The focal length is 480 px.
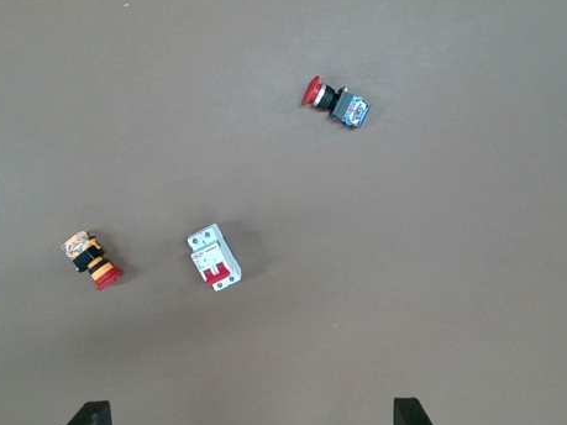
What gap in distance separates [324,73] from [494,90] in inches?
8.72

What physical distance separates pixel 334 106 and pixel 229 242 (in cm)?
22.2

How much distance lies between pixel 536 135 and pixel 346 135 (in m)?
0.252

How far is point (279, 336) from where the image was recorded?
0.660 meters

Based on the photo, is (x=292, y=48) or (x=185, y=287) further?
(x=185, y=287)

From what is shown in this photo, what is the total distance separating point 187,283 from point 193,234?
0.069 m

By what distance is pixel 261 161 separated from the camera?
62.5 cm

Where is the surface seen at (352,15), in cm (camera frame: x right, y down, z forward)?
(8.6, -24.4, 60.2)

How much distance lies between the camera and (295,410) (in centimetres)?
67.7

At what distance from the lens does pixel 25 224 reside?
62.7 centimetres

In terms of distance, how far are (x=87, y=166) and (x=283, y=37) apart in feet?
0.981

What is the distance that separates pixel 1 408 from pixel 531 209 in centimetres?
79.0

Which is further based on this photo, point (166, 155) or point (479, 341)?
point (479, 341)

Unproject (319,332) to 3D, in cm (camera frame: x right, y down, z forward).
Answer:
(5.0, 16.8, 66.1)

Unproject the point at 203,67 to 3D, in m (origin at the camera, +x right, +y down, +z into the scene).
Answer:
(-0.101, -0.181, 0.606)

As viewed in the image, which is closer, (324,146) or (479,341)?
(324,146)

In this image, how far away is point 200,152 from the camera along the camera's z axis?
621 mm

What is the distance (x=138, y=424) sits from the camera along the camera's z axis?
0.674 meters

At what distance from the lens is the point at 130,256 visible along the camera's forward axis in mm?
638

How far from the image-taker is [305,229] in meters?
0.639

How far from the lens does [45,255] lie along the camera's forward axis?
0.634m
